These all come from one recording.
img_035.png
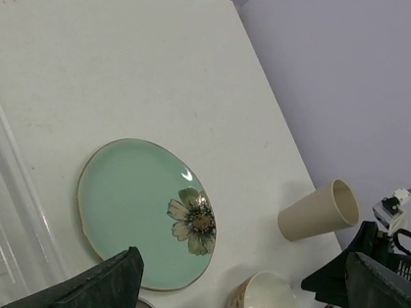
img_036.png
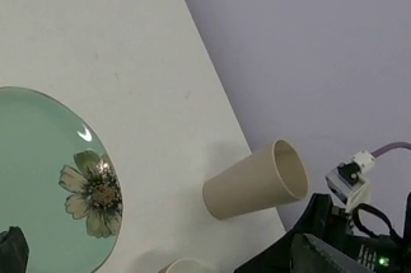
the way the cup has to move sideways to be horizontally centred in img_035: left.
